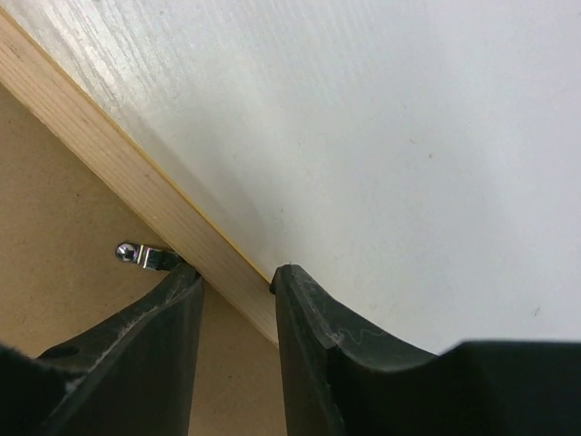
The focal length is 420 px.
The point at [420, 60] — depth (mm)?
169 millimeters
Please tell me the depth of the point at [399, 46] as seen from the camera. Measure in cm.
16.5 centimeters
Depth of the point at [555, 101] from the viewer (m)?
0.192 meters
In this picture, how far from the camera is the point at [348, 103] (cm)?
16.3 centimeters
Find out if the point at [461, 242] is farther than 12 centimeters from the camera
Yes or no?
yes
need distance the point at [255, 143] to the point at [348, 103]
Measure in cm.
3.9 centimeters
